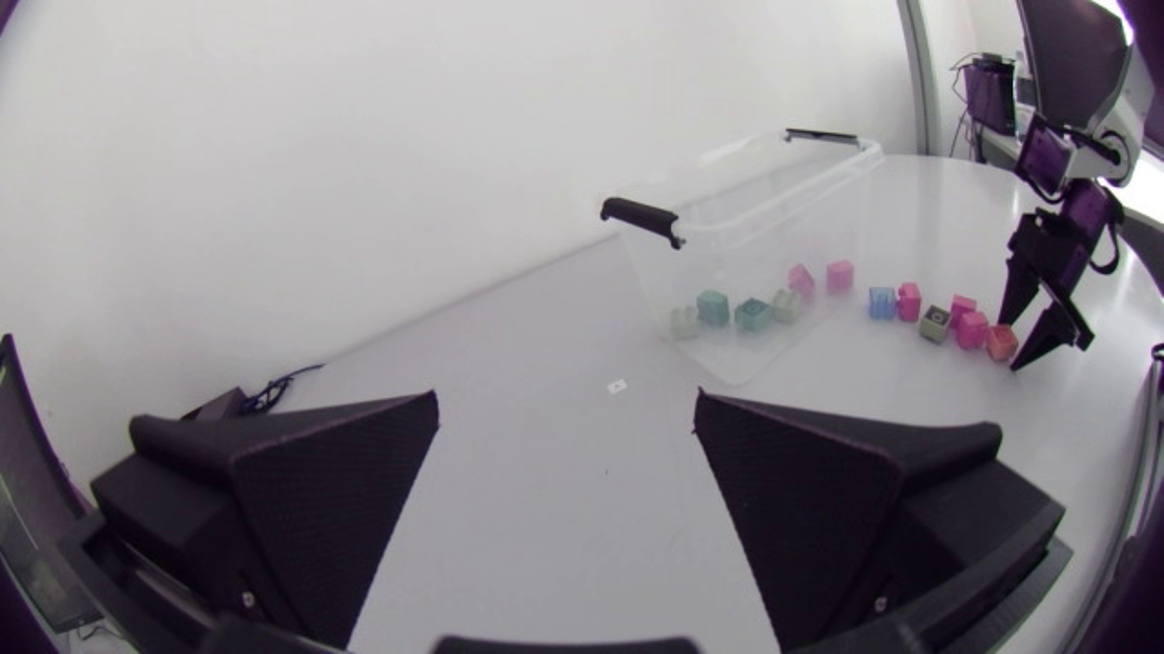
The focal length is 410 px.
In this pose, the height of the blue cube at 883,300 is 2 centimetres.
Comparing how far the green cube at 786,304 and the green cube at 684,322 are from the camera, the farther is the green cube at 684,322.
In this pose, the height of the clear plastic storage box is 18 centimetres.
